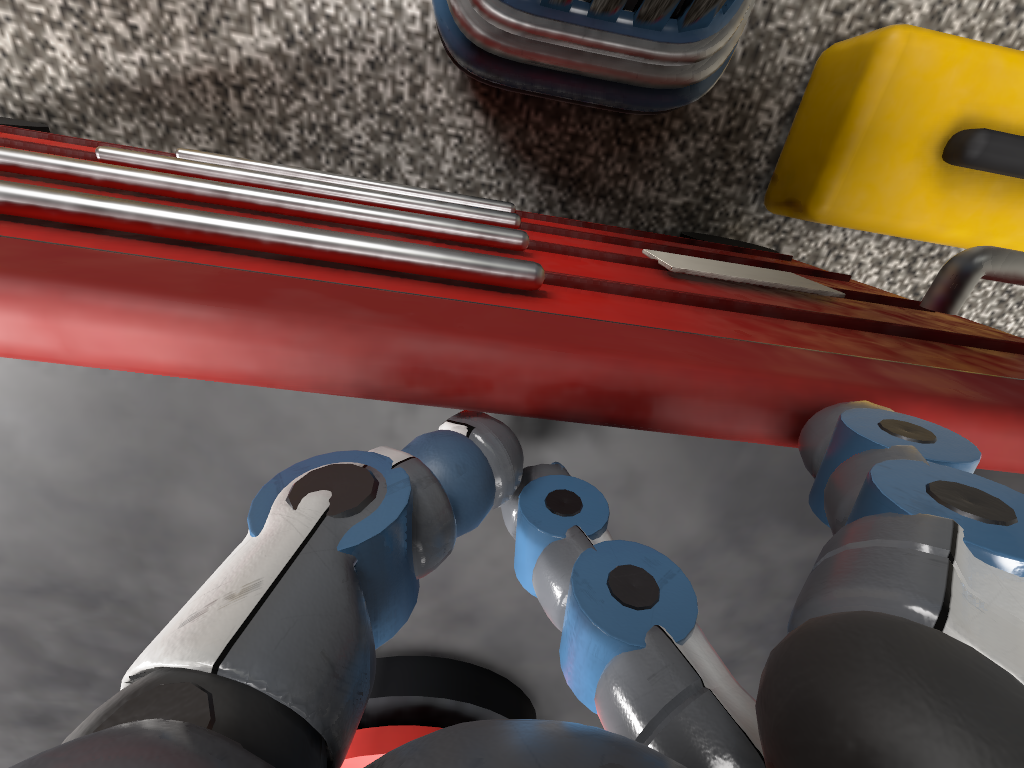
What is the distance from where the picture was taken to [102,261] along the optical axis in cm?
10.0

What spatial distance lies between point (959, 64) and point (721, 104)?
32.2cm

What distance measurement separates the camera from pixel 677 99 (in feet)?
2.278

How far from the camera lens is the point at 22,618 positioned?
0.169 meters

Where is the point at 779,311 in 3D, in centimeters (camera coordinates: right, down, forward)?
(20.2, -5.5, 33.1)

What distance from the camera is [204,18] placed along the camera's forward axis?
729mm

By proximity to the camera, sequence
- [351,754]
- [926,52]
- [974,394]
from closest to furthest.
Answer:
1. [974,394]
2. [351,754]
3. [926,52]

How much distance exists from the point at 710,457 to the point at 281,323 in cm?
13.2

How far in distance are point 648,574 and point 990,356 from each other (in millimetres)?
424

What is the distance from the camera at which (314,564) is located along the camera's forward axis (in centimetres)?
6.2

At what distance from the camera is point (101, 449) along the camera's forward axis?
0.136m

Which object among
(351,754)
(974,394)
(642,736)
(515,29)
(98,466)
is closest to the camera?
(642,736)

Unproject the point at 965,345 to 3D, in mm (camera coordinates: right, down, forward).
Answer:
(362, -31, 351)

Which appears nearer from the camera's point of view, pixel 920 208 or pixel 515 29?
pixel 515 29

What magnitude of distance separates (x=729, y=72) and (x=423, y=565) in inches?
39.90

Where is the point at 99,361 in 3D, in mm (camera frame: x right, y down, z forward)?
(-86, -5, 92)

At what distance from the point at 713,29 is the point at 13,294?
2.470ft

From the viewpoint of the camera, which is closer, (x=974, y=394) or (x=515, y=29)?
(x=974, y=394)

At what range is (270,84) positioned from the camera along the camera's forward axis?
0.774 m

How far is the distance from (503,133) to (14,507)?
861 millimetres

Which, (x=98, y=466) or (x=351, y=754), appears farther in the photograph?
(x=351, y=754)

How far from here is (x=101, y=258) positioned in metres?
0.102

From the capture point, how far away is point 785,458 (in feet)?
0.486
